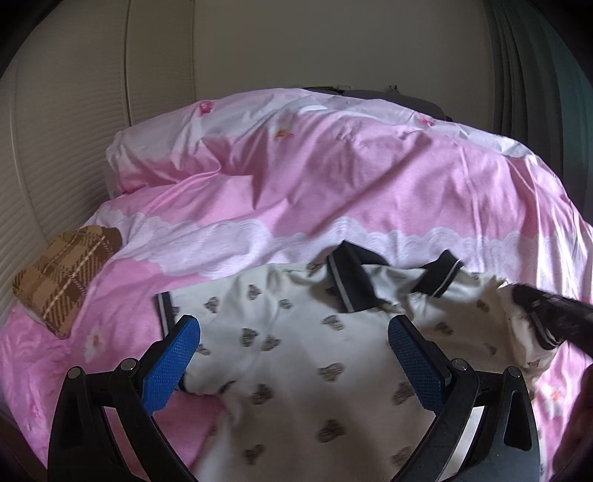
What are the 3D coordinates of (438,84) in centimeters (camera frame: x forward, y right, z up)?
(133.8, 132.8, 153.2)

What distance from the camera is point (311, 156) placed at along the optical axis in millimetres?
389

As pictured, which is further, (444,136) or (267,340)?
(444,136)

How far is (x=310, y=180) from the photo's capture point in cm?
39.5

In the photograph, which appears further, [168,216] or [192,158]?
[192,158]

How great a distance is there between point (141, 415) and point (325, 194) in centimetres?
37.7

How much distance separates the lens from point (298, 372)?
0.179m

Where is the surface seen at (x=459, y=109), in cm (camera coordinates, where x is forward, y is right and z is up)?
(141.2, 157.5, 134.9)

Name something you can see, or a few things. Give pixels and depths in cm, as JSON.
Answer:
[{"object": "dark collar", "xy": [352, 278], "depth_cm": 25.5}, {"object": "pink quilt", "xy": [333, 178], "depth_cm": 37.7}]

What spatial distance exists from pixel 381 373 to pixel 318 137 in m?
0.384

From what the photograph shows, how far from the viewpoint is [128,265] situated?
27.6cm

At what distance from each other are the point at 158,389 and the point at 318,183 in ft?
1.250

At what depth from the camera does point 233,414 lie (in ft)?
0.494

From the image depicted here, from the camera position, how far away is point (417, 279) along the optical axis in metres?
0.248

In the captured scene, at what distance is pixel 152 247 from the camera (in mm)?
316

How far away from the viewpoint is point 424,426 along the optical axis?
0.121 metres

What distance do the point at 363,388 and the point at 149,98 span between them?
199.1 centimetres

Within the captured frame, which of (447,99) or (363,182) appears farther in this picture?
(447,99)
